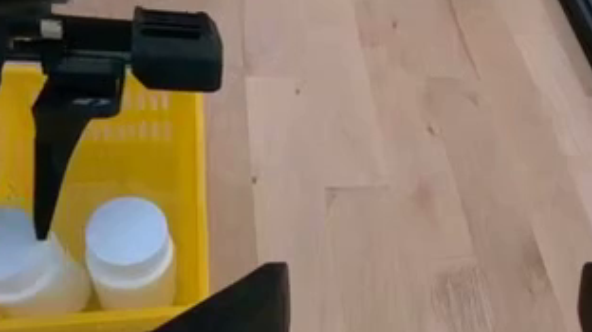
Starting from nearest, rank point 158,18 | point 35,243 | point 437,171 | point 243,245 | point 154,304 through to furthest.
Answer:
point 158,18 → point 35,243 → point 154,304 → point 243,245 → point 437,171

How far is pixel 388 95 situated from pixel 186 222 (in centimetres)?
18.7

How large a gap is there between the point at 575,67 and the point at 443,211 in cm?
21.3

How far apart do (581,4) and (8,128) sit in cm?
47.1

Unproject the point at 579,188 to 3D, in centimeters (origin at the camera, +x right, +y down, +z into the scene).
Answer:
(21.0, 1.7, 43.4)

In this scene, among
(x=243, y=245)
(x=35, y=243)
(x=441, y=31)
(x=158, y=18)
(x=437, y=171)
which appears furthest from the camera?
(x=441, y=31)

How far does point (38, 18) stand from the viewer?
0.232 meters

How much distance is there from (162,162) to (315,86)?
0.127 m

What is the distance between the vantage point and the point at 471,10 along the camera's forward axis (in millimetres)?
537

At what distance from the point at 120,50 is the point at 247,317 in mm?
182

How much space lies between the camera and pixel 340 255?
379 millimetres

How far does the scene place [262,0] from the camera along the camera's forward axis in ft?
1.656

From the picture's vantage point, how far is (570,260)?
1.300 feet

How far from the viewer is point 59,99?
0.783ft

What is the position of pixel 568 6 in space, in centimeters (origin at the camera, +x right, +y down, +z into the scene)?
(25.3, -14.9, 54.9)

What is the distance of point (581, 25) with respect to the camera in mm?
529

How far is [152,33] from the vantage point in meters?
0.231

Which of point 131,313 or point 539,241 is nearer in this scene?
point 131,313

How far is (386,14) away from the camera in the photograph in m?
0.517

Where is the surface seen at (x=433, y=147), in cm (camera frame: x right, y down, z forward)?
(10.0, -1.4, 43.9)

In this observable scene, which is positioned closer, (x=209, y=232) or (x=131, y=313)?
(x=131, y=313)

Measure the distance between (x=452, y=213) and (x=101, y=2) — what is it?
0.983 ft

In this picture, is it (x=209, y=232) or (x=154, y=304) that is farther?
(x=209, y=232)
